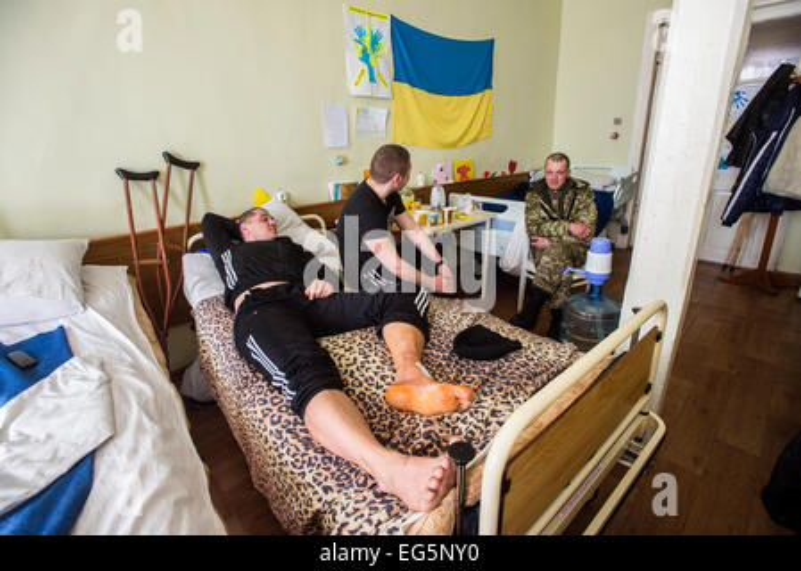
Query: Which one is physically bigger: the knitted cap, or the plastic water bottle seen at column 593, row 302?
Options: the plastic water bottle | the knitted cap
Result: the plastic water bottle
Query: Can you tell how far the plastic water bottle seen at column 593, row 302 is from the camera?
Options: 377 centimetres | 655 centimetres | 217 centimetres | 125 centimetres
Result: 217 centimetres
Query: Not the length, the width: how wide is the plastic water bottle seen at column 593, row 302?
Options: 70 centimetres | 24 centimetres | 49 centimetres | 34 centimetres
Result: 24 centimetres
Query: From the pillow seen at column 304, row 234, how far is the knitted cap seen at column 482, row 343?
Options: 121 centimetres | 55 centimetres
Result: 121 centimetres
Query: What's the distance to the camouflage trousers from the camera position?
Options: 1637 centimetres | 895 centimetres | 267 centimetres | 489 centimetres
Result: 267 centimetres
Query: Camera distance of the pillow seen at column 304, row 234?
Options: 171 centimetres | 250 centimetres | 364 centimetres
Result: 250 centimetres
